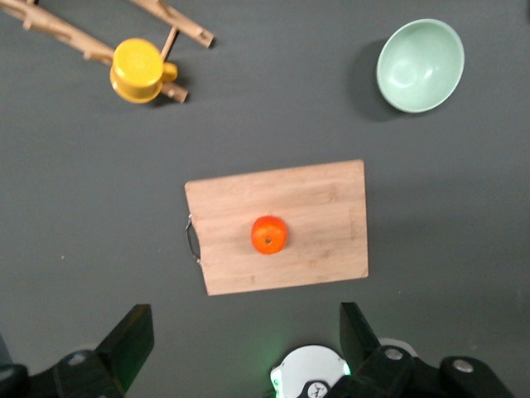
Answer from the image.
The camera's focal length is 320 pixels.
Q: Which direction, left or right, aligns the end effector with the small bright orange fruit at x=269, y=228?
A: Right.
Q: how far till the fingertips are even with the small bright orange fruit at x=269, y=228
A: Approx. 402mm.
